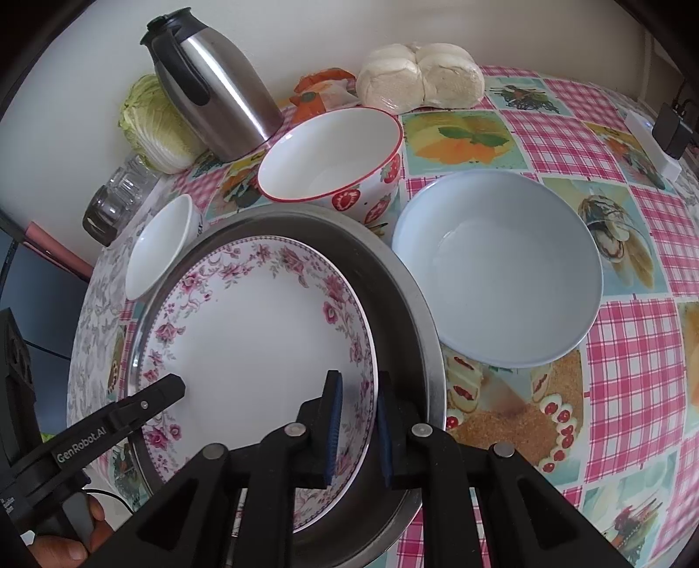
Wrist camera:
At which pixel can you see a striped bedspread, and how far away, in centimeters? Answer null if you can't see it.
null
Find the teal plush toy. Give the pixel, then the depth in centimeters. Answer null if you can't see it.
null
Camera-to-steel basin at pixel <393, 280> range? Reply in plain English. Answer null if you can't see it.
It's 11.9 centimeters away.
